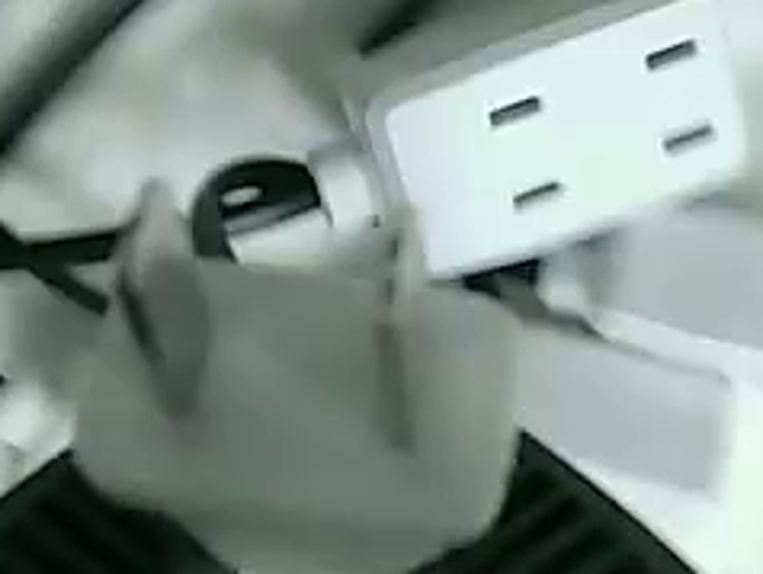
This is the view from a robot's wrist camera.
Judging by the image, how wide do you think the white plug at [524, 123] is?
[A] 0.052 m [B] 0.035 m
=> [B]
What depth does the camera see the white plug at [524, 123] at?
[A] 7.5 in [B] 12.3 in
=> [A]
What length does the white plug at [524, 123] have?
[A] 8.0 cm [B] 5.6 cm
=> [B]
